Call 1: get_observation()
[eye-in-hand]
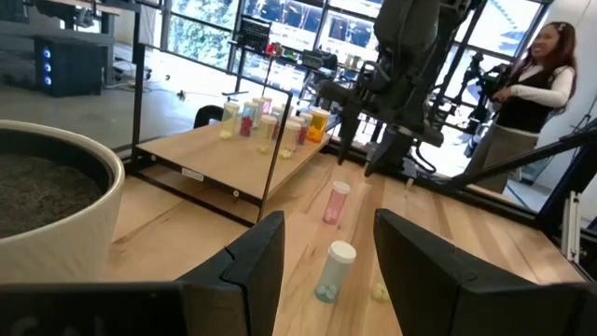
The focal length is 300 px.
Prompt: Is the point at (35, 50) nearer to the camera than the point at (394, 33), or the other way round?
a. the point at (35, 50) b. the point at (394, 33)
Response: b. the point at (394, 33)

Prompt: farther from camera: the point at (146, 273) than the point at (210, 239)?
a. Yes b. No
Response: b. No

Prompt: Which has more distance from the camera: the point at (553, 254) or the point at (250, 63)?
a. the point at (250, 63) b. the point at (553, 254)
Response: a. the point at (250, 63)

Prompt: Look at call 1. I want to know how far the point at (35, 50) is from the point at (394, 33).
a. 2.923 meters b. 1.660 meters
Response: a. 2.923 meters

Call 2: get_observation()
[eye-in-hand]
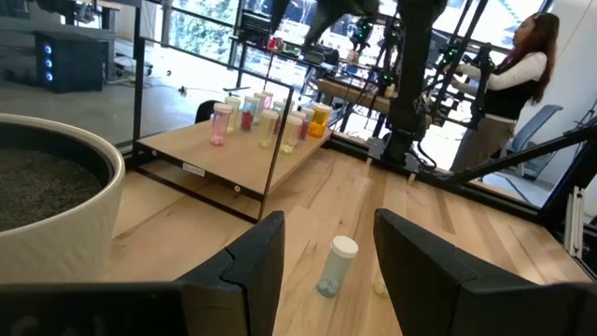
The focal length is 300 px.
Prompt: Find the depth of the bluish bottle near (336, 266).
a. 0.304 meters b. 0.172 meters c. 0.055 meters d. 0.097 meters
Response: a. 0.304 meters

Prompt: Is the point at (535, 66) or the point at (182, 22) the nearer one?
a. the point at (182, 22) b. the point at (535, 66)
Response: b. the point at (535, 66)

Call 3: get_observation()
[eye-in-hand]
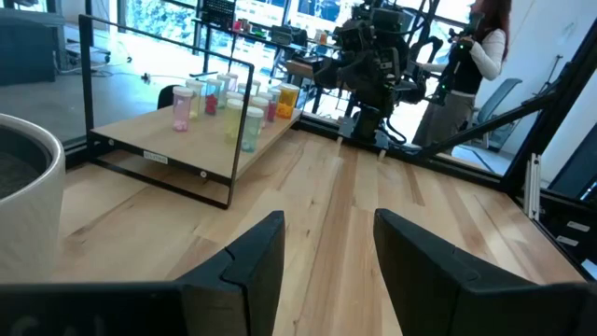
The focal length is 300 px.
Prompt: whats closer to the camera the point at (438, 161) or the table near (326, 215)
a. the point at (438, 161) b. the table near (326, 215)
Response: b. the table near (326, 215)

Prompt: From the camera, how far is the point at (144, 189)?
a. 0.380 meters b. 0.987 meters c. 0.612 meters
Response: a. 0.380 meters

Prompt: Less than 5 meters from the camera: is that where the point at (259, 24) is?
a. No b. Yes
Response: b. Yes

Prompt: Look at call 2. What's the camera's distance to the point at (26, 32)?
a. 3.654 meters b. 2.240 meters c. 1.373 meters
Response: b. 2.240 meters

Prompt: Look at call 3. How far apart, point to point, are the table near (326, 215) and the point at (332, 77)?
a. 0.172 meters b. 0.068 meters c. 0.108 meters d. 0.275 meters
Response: d. 0.275 meters

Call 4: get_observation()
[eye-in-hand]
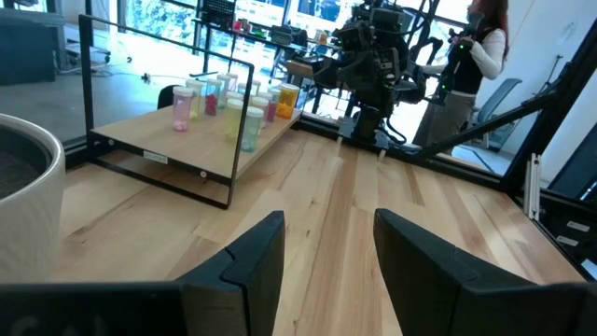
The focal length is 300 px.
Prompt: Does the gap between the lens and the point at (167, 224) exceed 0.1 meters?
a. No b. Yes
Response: b. Yes

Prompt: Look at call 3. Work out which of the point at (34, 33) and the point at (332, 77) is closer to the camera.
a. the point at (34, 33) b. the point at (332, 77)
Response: b. the point at (332, 77)

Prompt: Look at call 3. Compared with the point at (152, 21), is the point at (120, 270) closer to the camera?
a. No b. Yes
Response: b. Yes

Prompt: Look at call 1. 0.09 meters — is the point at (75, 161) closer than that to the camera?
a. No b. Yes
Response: a. No

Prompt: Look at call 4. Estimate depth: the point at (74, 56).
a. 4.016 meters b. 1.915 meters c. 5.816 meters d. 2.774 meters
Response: d. 2.774 meters

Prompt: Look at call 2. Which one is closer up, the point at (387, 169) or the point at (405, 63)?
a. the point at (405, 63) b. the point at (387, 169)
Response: a. the point at (405, 63)

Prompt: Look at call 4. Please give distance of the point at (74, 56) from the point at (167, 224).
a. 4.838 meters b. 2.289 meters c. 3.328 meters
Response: c. 3.328 meters

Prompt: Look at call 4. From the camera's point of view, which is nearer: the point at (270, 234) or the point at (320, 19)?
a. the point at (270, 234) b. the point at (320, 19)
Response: a. the point at (270, 234)

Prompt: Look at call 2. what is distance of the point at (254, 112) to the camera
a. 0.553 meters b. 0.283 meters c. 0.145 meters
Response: a. 0.553 meters

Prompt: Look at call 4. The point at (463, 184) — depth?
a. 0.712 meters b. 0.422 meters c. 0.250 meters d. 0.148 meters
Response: a. 0.712 meters

